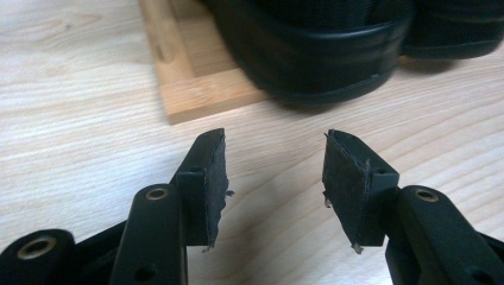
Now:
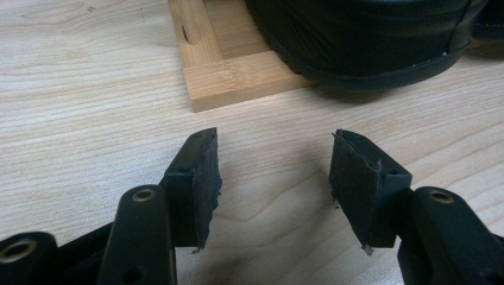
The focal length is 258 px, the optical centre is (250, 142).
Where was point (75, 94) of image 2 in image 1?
[59, 110]
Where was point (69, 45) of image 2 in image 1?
[50, 63]
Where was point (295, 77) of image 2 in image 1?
[258, 92]
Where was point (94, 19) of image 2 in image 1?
[73, 37]
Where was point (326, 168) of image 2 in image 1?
[286, 171]
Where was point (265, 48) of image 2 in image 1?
[232, 65]
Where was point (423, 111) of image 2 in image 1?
[368, 118]
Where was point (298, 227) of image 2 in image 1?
[261, 221]
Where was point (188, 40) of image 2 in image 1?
[163, 60]
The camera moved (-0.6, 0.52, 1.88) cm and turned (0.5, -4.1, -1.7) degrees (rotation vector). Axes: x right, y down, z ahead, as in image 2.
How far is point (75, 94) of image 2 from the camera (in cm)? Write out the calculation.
In image 1: (59, 110)
Lens distortion: small
Without the rotation = (59, 110) rotated by (-0.5, 4.1, 1.7) degrees = (87, 109)
Shift in y = 109 - 94 = 15 px
Pixels from centre = 109 - 142 = -33 px
Depth = (focal length * move down - pixels from centre * move ahead) / shift = (258 * 0.52 - (-33) * 1.88) / 15 = (134.16 - (-62.04)) / 15 = 196.2 / 15 = 13.1 cm
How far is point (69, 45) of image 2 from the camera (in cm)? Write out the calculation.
In image 1: (50, 63)
Lens distortion: small
Without the rotation = (50, 63) rotated by (-0.5, 4.1, 1.7) degrees = (81, 64)
Shift in y = 64 - 45 = 19 px
Pixels from centre = 64 - 142 = -78 px
Depth = (focal length * move down - pixels from centre * move ahead) / shift = (258 * 0.52 - (-78) * 1.88) / 19 = (134.16 - (-146.64)) / 19 = 280.8 / 19 = 14.8 cm
